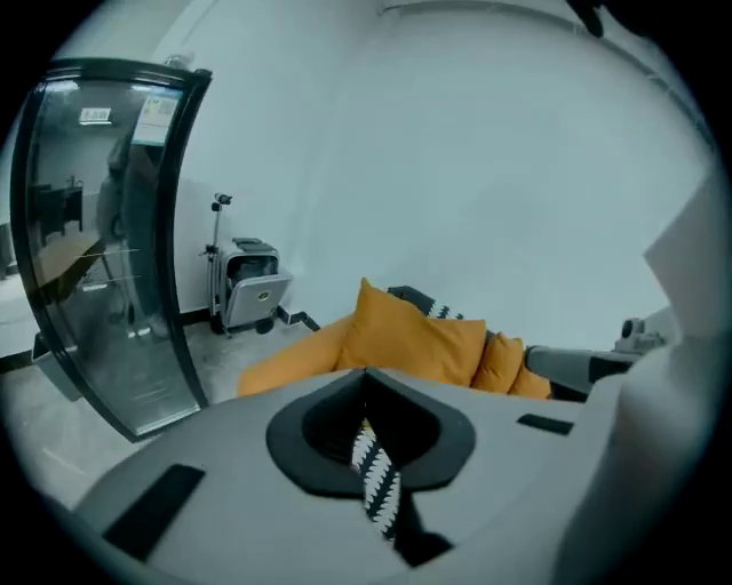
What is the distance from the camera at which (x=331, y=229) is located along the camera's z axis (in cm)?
97.4

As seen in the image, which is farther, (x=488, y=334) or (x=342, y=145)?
(x=342, y=145)

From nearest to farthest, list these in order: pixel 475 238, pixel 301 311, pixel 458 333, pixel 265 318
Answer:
pixel 458 333, pixel 475 238, pixel 265 318, pixel 301 311

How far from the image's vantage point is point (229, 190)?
2.228ft

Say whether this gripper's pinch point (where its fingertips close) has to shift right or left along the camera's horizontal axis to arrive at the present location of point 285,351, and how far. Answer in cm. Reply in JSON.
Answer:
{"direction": "left", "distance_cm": 18.9}

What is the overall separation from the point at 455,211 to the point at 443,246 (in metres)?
0.160

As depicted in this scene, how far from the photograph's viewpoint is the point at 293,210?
1012mm

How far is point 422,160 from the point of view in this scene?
677mm

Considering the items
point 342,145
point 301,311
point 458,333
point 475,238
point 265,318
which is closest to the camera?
point 458,333

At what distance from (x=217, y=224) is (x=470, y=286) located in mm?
1177

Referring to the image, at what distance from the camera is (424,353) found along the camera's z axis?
465 mm

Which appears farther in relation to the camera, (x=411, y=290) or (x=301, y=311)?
(x=301, y=311)

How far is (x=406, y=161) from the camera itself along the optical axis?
711mm

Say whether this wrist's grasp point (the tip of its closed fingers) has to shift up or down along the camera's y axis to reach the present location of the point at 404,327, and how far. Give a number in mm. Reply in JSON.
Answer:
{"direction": "down", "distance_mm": 54}

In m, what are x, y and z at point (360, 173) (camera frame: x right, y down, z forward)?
(-0.022, -0.626, 0.830)

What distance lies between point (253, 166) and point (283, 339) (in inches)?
42.26

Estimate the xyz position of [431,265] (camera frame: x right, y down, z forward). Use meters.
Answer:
(0.298, -0.103, 0.736)

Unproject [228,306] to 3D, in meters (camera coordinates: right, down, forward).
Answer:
(-0.671, 0.090, 0.715)

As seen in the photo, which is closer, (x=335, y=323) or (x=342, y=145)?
(x=335, y=323)

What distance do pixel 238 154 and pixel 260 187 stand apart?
217mm

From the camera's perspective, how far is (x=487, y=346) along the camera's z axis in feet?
1.648

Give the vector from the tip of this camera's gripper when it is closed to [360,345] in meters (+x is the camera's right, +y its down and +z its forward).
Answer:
(-0.018, 0.088, 0.305)

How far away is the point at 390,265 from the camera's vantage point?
83.0cm

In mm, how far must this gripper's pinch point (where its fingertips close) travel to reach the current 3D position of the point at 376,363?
327

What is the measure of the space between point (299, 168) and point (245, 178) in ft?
1.072

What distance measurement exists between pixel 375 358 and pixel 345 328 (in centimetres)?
14.1

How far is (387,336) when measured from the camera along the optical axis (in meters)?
0.430
